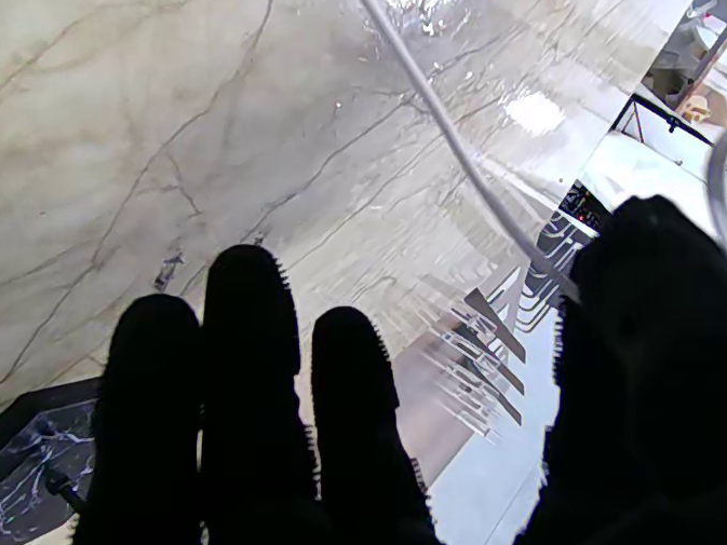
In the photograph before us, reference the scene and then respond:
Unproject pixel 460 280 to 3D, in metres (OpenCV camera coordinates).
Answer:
(0.125, 0.010, 0.740)

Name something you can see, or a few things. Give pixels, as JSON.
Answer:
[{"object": "strand", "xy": [418, 86]}]

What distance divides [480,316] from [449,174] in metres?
0.618

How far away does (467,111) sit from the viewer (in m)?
0.387

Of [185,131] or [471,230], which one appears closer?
[185,131]

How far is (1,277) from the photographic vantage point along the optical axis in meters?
0.179

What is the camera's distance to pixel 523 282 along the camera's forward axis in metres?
1.160

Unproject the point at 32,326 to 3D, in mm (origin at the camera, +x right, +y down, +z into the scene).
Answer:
(-110, 18, 203)

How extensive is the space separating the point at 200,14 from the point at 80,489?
20.9cm

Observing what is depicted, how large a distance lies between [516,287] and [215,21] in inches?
40.65

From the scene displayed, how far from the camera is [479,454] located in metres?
0.761

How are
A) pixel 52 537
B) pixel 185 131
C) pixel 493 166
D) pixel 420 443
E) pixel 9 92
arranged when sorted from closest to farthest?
pixel 9 92, pixel 185 131, pixel 52 537, pixel 493 166, pixel 420 443

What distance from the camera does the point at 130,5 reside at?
0.511 ft

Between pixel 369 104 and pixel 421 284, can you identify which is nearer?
pixel 369 104

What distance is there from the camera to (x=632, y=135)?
4247 millimetres

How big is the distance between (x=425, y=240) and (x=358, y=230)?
145mm

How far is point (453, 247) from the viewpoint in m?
0.602

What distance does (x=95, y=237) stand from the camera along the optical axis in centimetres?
19.9
